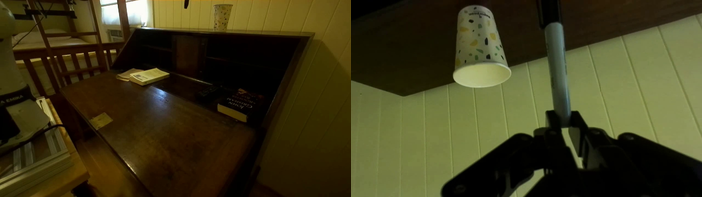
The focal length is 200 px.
How far does the camera sit from the spot at (540, 34) (centimetres)?
43.5 cm
How far does the camera sit from the marker @ (557, 65) (centimetres)?
14.7 cm
How far does the camera sit from the speckled white cup @ (478, 41) (centimetres)?
29.7 cm
How far does the camera sit from the spot at (574, 43) (centimetres)?
49.5 cm
